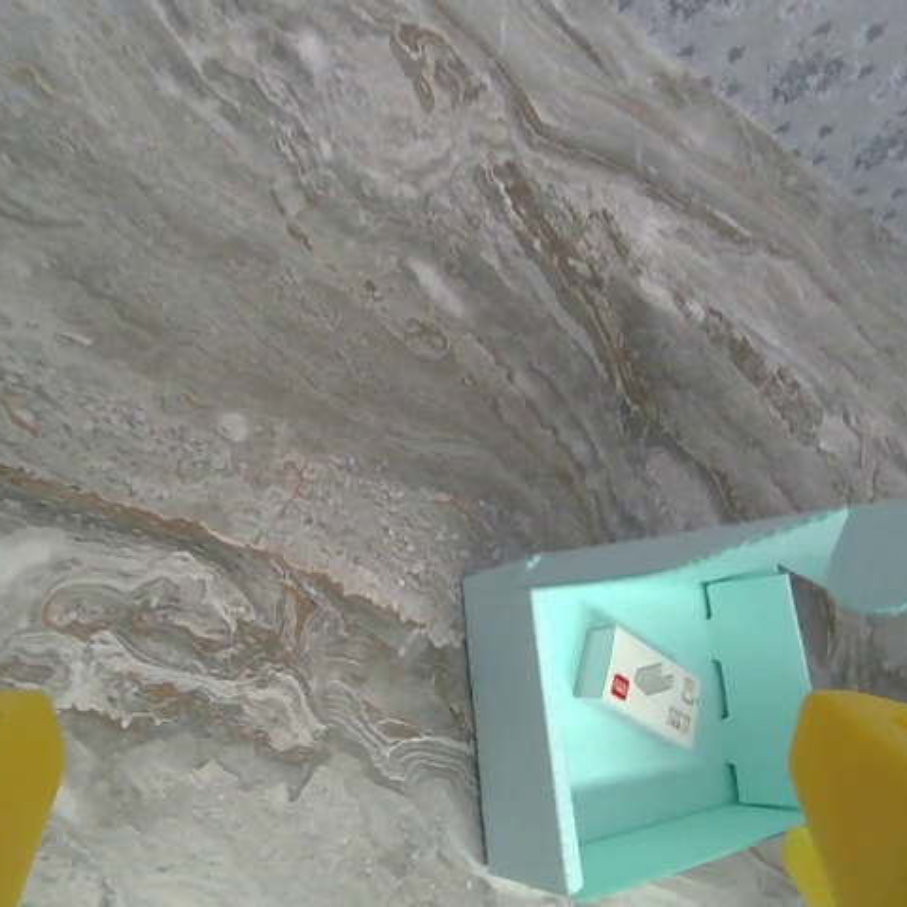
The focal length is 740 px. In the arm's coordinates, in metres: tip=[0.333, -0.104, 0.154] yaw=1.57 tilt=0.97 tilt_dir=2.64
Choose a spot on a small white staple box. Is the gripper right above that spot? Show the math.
Small white staple box: pixel (641, 684)
Spot straight below the gripper: (131, 734)
Offset right in the picture ≈ 0.190 m
Offset up in the picture ≈ 0.019 m
Picture right, in the arm's axes = (cos(yaw), sin(yaw)) = (cos(1.57), sin(1.57)) = (0.001, 1.000)
Picture up, in the arm's axes = (-sin(yaw), cos(yaw)) = (-1.000, 0.001)
Move = offset right × picture right + offset up × picture up = 0.190 × (0.001, 1.000) + 0.019 × (-1.000, 0.001) = (-0.019, 0.190) m
Goal = tip + move = (0.333, -0.104) + (-0.019, 0.190) = (0.314, 0.086) m
Distance to move = √((-0.019)² + 0.190²) = 0.191 m
Lined up (within 0.02 m)? 0.191 ≥ 0.02, so no
